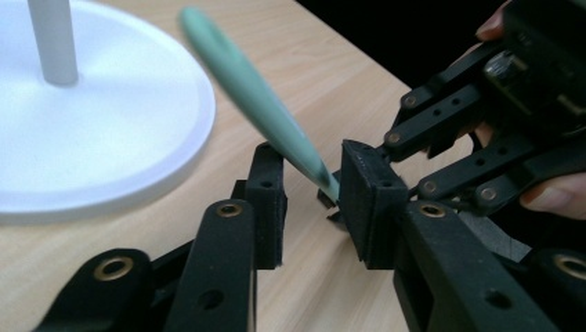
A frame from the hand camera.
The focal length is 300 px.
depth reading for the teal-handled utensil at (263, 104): 3.4 inches
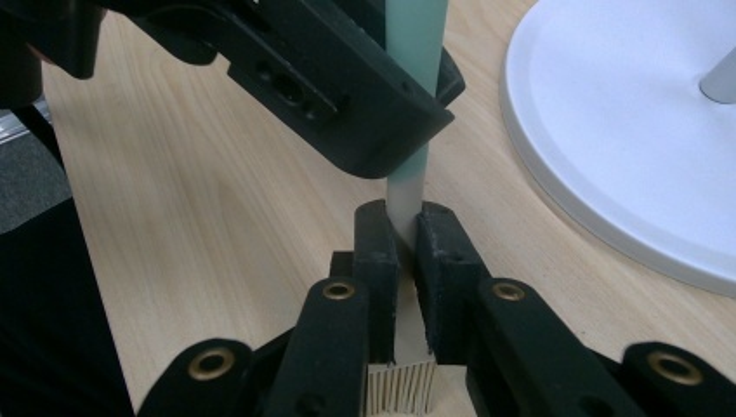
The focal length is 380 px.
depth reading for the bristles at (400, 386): 3.8 inches
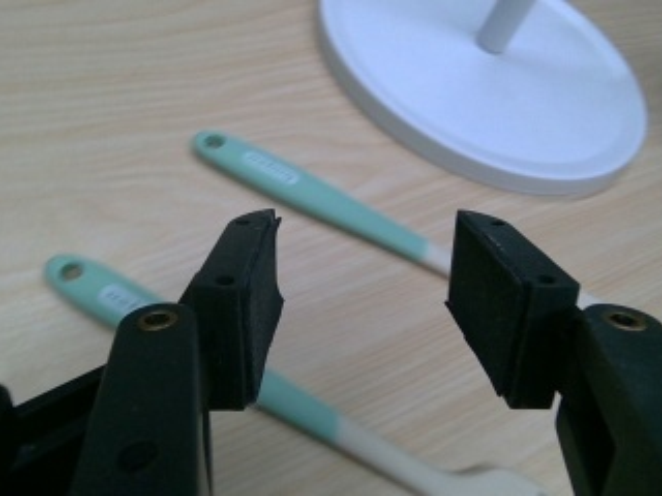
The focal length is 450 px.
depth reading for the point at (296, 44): 9.5 inches
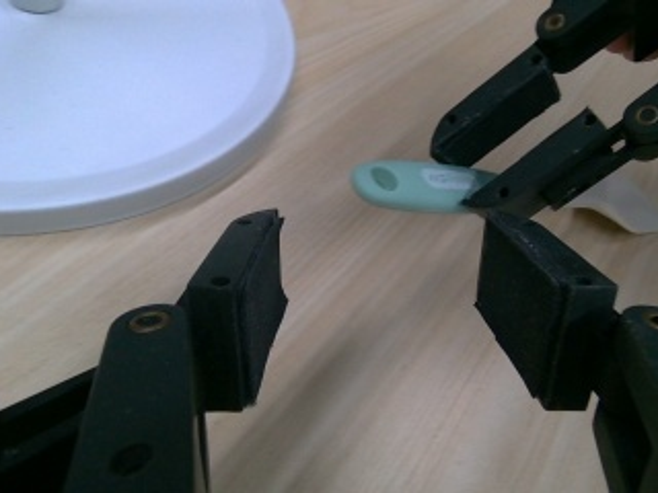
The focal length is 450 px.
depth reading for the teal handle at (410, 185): 4.6 inches
